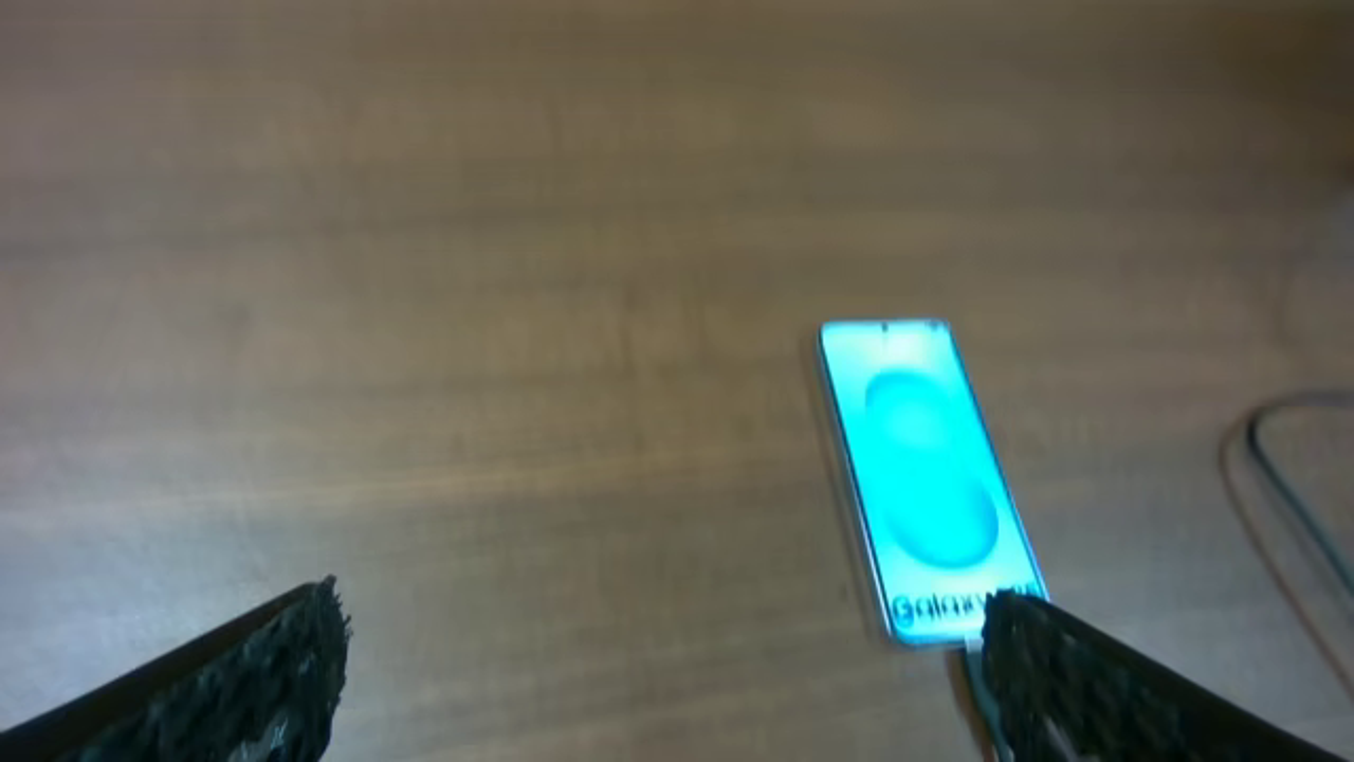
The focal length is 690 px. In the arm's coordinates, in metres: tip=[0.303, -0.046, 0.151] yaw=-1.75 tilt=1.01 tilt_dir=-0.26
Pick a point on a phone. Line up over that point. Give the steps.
Phone: pixel (942, 532)
Going straight down, the gripper lands at: (611, 728)
Error right in the image ≈ 0.134 m
Error up in the image ≈ 0.076 m
Image right, in the arm's axes = (cos(yaw), sin(yaw)) = (cos(-1.75), sin(-1.75)) = (-0.178, -0.984)
Image up, in the arm's axes = (-sin(yaw), cos(yaw)) = (0.984, -0.178)
Move = error right × image right + error up × image up = 0.134 × (-0.178, -0.984) + 0.076 × (0.984, -0.178) = (0.051, -0.145) m
Target = tip + move = (0.303, -0.046) + (0.051, -0.145) = (0.354, -0.191) m
Distance to move = √(0.051² + (-0.145)²) = 0.154 m
Already lined up (within 0.02 m)? 0.154 ≥ 0.02, so no
